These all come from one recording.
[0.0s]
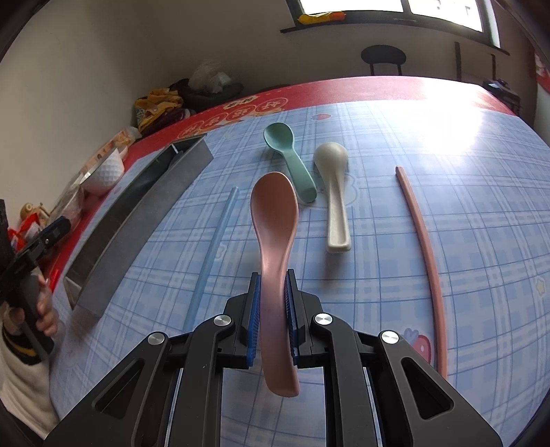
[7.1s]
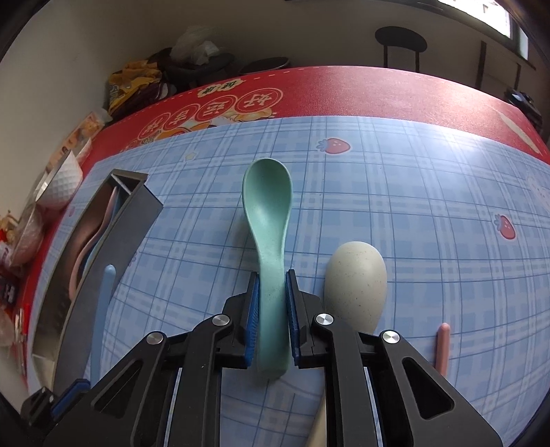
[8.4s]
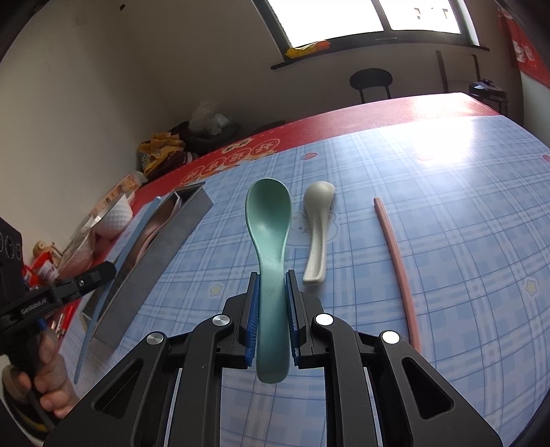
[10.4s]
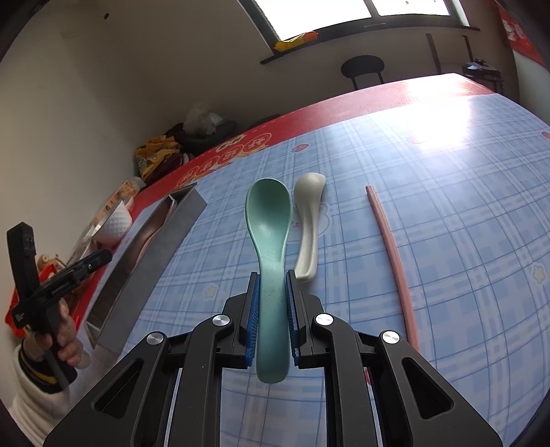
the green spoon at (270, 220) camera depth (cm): 15.5
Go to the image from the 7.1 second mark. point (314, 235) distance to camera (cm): 14.1
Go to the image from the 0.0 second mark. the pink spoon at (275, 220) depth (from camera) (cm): 14.2
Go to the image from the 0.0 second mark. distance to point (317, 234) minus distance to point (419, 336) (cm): 7.0
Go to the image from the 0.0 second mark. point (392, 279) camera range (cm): 11.7
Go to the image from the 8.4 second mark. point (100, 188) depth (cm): 74.6
